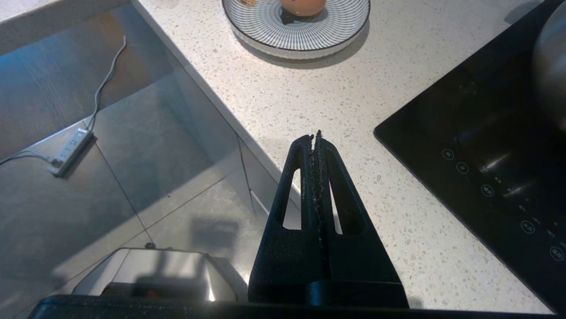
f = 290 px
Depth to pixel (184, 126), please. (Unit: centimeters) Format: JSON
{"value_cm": 124.3}
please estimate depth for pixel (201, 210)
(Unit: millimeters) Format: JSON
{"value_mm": 1108}
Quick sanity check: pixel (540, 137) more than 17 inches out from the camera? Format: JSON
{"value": false}
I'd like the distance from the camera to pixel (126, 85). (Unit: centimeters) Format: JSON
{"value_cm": 132.5}
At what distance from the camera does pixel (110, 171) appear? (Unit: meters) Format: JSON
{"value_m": 1.144}
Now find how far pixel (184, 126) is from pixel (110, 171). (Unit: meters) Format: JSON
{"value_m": 0.344}
